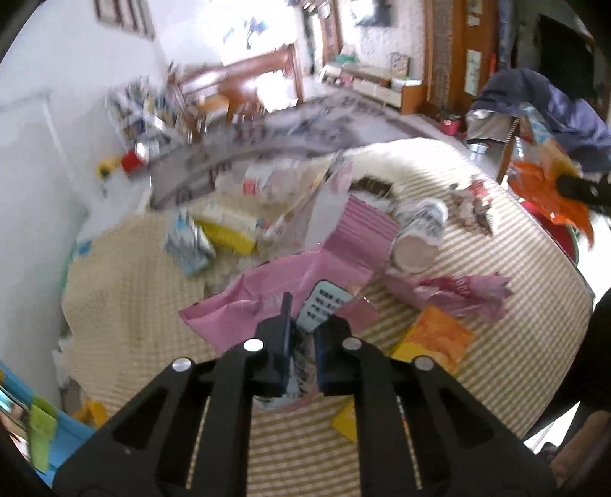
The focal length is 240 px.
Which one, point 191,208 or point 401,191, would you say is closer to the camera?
point 401,191

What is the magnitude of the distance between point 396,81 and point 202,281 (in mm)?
2819

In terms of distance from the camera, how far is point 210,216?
299 mm

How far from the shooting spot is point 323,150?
42.8 cm

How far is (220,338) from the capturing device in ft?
0.40

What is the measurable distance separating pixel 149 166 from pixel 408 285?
0.68m

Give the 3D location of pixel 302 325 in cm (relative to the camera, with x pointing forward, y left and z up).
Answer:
(9.7, 0.0, -3.7)

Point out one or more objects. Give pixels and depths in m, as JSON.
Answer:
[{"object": "crumpled pink plastic wrapper", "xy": [275, 294], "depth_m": 0.127}]

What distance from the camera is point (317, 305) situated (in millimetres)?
90

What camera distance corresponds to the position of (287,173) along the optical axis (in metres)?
0.29

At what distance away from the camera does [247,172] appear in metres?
0.31

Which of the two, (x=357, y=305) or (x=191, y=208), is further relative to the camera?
(x=191, y=208)

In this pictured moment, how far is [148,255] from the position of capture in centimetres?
30.3

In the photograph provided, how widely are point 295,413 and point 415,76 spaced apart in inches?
122.66

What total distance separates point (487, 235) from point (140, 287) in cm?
48.9

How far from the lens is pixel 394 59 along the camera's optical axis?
2157 mm

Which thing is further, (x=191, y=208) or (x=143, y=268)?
(x=191, y=208)

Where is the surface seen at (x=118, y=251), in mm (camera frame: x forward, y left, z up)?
(287, 294, -19)
